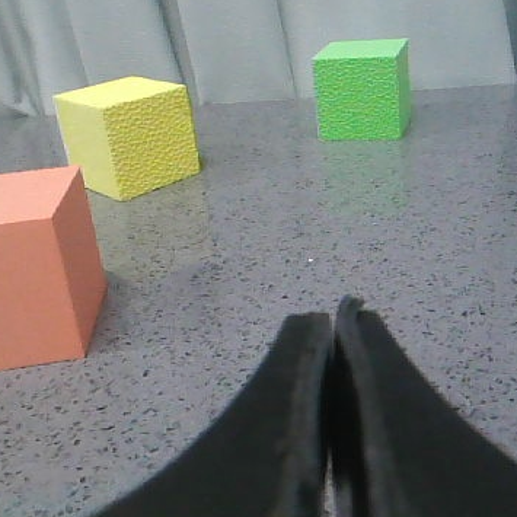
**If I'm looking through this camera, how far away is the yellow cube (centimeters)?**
43.2 centimetres.

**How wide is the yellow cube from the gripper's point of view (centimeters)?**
8.3 centimetres.

